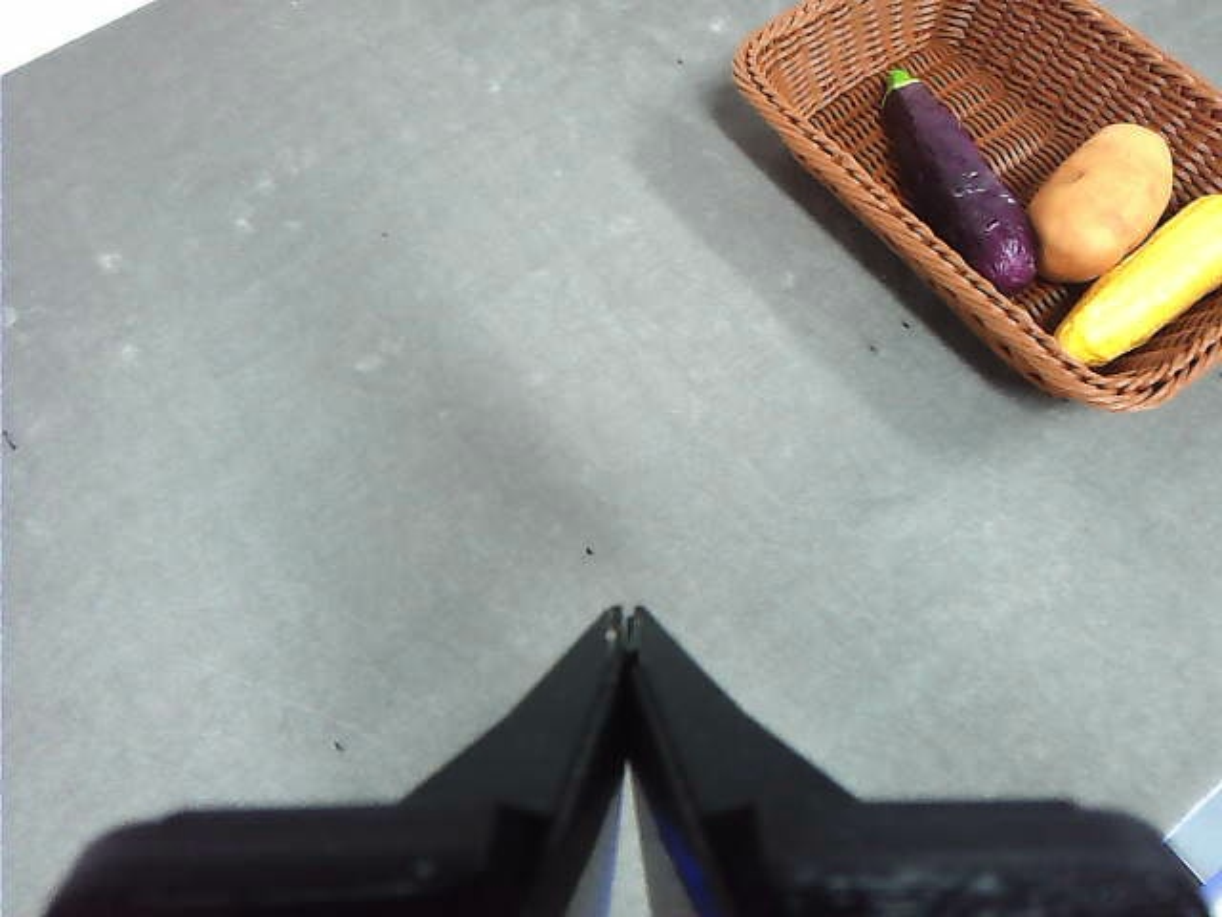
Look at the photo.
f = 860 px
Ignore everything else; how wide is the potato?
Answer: 57 millimetres
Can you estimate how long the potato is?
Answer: 90 millimetres
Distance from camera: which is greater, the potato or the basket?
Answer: The basket
